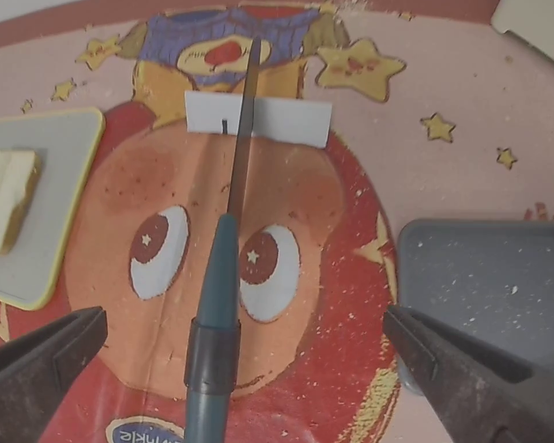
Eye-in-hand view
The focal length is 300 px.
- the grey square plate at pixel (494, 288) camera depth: 18.4 cm
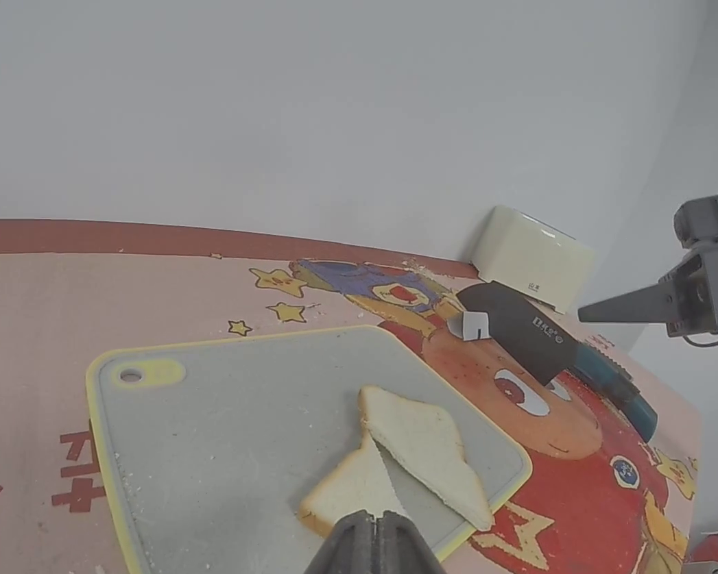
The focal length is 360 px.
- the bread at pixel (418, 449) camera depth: 20.0 cm
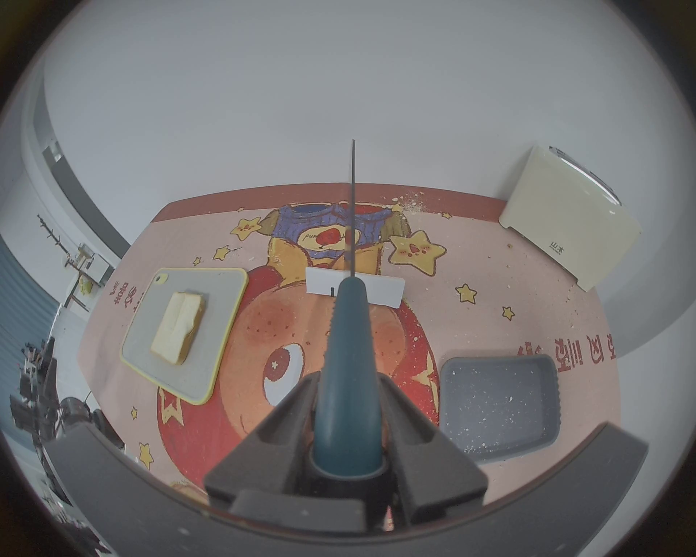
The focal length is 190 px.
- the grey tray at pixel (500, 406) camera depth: 14.1 cm
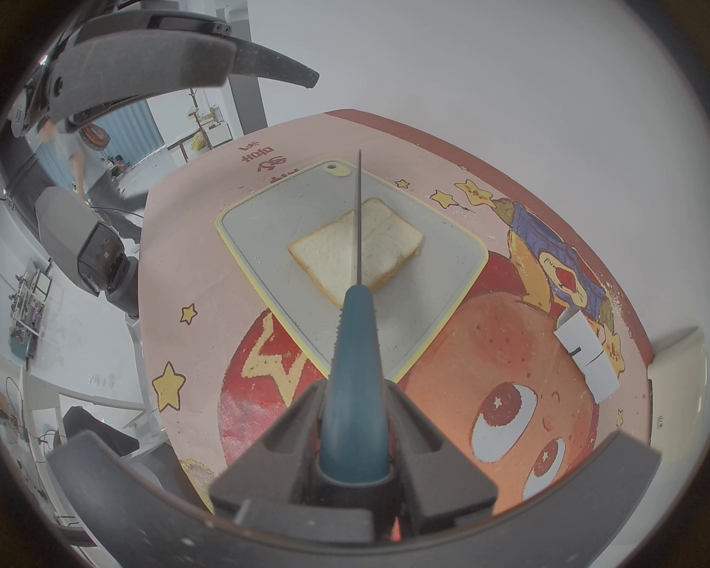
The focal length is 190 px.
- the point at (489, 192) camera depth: 24.8 cm
